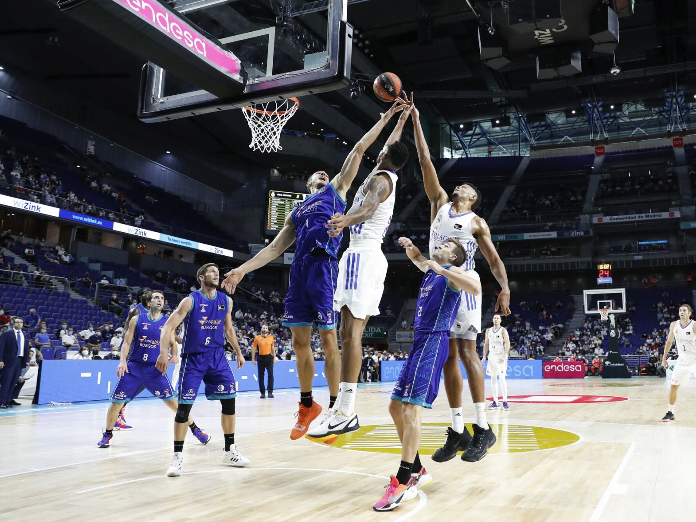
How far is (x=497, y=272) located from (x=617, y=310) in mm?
21214

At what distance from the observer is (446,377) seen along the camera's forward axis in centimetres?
508

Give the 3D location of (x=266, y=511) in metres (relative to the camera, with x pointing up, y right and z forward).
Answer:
(-1.80, -0.58, 4.05)

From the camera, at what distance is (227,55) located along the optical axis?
6.17 metres

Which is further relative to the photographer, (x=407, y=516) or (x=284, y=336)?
(x=284, y=336)

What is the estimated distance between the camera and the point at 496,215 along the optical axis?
1533 inches

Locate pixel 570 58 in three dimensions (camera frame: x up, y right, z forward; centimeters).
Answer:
(343, 377, 953)

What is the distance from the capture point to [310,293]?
4635 millimetres

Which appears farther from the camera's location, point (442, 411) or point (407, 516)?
point (442, 411)

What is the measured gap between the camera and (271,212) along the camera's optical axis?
32.0m

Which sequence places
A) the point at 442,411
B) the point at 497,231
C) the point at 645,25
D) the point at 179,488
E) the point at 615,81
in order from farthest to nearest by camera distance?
the point at 497,231, the point at 615,81, the point at 645,25, the point at 442,411, the point at 179,488

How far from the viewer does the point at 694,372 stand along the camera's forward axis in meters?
9.29

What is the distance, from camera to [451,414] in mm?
5007

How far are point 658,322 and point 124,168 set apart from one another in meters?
31.4

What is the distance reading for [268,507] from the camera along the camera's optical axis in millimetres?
4163

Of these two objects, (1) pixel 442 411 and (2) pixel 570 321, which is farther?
(2) pixel 570 321

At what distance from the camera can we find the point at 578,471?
5.37 metres

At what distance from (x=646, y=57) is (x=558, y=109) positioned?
738 centimetres

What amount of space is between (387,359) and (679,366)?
58.2 feet

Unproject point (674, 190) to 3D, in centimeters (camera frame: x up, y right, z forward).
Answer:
(460, 2122, 3657)

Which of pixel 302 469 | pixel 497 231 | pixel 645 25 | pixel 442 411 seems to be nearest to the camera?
pixel 302 469

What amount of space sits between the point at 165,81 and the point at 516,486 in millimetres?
5813

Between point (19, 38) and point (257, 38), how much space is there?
2065cm
